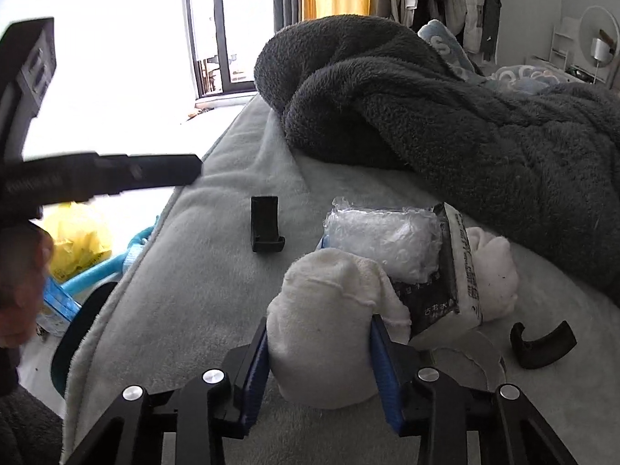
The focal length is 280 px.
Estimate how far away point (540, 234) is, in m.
0.195
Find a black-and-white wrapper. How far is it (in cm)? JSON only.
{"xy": [451, 280], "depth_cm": 12.4}
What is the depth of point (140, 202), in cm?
102.4
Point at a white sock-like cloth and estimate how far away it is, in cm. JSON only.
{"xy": [326, 303], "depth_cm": 10.5}
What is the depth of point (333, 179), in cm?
27.6
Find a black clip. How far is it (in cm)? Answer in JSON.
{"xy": [267, 225], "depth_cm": 20.4}
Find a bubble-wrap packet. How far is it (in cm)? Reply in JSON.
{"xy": [385, 239], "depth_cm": 13.2}
